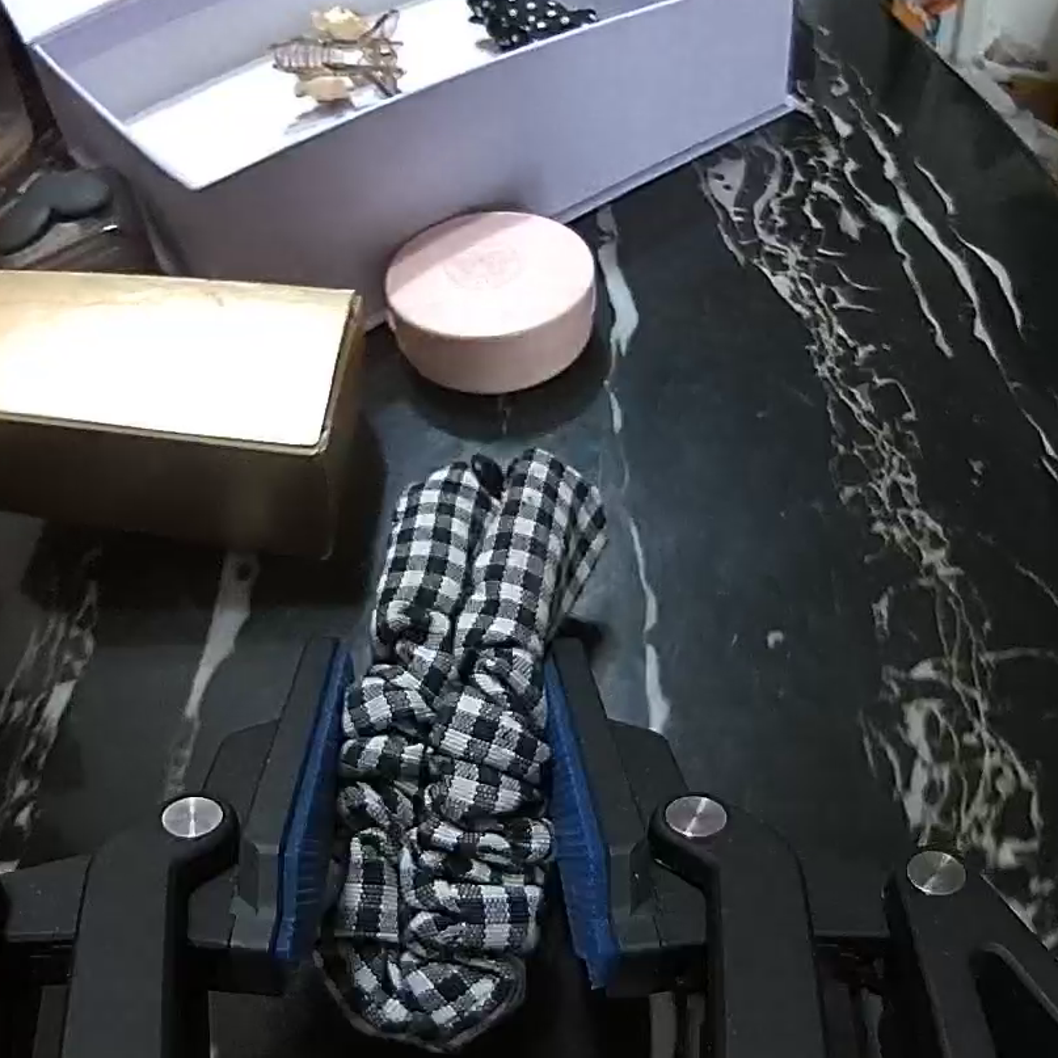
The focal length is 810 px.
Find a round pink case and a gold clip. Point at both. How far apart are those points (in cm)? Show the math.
Round pink case: pixel (492, 313), depth ≈ 17.6 cm
Gold clip: pixel (336, 58), depth ≈ 28.3 cm
Gap across the image ≈ 13.1 cm
Depth gap = 28.3 - 17.6 = 10.7 cm
Distance = sqrt(gap across the image^2 + depth gap^2) = sqrt(13.1^2 + 10.7^2) = 16.9 cm
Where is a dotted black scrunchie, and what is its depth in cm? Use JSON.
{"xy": [527, 12], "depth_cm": 29.4}
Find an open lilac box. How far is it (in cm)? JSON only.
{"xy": [460, 168], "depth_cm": 19.8}
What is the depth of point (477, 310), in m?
0.18
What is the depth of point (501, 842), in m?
0.09
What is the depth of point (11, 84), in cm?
31.5
